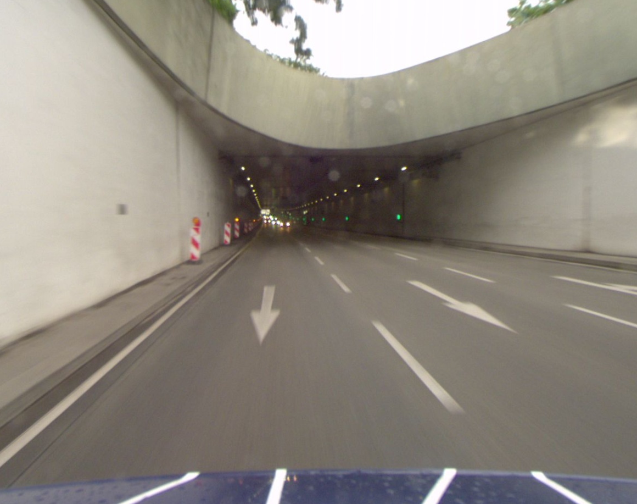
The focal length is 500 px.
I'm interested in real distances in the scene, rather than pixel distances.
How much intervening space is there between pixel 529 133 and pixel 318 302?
14203 mm

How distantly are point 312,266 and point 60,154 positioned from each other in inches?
428

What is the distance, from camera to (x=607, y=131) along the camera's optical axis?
15.6 meters

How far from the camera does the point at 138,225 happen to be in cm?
1069

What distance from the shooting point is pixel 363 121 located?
83.0 ft

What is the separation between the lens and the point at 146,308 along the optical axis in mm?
8653

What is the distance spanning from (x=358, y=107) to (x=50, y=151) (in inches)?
797

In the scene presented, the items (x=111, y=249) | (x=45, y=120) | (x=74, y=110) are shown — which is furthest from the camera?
(x=111, y=249)

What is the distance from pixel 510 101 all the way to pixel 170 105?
12171 millimetres

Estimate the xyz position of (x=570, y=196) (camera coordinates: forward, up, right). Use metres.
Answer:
(17.62, 1.91, 8.52)

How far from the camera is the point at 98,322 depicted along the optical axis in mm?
7419

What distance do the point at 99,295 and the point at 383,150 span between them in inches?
797

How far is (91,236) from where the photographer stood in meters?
7.97

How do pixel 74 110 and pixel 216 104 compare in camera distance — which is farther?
pixel 216 104

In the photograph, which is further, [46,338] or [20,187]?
[46,338]

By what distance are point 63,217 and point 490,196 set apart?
20481mm

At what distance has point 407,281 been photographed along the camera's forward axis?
41.9ft

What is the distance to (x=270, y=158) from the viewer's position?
29.0m

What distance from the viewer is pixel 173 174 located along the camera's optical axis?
565 inches

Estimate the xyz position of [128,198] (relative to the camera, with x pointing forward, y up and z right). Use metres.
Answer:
(10.02, 1.11, -3.96)

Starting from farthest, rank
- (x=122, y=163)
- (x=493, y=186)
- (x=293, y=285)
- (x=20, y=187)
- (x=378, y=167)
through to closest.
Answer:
(x=378, y=167), (x=493, y=186), (x=293, y=285), (x=122, y=163), (x=20, y=187)

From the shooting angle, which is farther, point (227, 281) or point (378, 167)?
point (378, 167)

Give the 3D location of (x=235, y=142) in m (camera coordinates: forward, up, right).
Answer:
(22.67, 5.05, -3.88)
